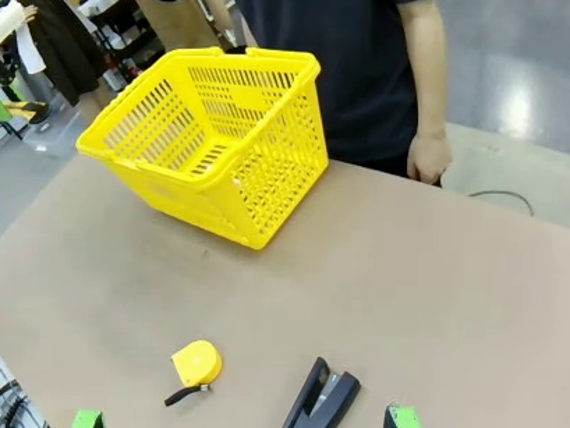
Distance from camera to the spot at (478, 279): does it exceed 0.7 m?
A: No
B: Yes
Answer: A
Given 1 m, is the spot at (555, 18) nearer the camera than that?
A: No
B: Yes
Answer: A
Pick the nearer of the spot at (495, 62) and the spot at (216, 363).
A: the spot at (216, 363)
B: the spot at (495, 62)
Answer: A
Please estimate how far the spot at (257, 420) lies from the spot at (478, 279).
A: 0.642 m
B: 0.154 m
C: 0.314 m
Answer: C
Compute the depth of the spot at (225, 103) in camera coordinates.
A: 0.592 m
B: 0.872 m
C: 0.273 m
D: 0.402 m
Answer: B
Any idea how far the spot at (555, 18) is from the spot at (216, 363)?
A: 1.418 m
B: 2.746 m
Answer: B
